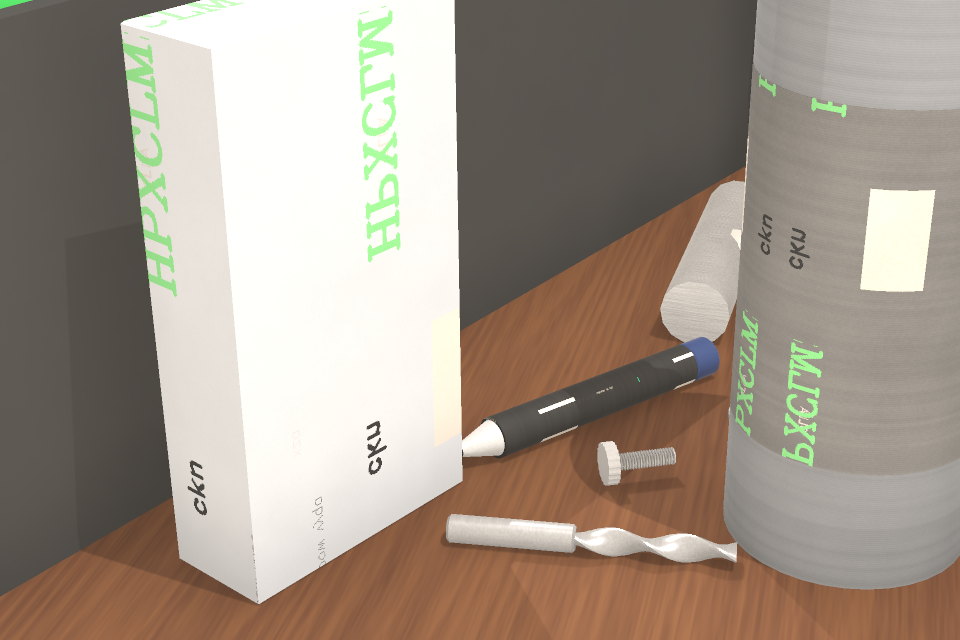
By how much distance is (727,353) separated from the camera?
0.62 m

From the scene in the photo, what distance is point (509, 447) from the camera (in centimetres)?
54.5

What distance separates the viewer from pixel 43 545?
0.49 metres

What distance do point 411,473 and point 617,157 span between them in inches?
9.27

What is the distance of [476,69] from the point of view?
602mm

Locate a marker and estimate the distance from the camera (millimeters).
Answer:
[591,399], 564 millimeters

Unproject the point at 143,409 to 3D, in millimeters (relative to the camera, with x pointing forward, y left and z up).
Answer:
(510, 106, -28)

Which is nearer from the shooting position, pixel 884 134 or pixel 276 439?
pixel 884 134

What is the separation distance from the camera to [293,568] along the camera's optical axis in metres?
0.48

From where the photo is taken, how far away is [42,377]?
0.47 metres

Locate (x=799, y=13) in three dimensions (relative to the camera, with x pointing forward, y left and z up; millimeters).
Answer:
(421, -83, 80)

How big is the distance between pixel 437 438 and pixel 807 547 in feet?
0.40

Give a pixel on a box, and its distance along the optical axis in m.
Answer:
(299, 271), 0.449 m

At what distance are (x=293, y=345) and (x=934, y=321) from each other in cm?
17.8

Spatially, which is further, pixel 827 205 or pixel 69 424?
pixel 69 424

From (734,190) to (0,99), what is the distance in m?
0.36

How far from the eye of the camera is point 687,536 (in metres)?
0.49

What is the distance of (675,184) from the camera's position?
2.454 ft

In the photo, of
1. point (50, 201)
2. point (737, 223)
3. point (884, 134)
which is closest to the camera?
point (884, 134)
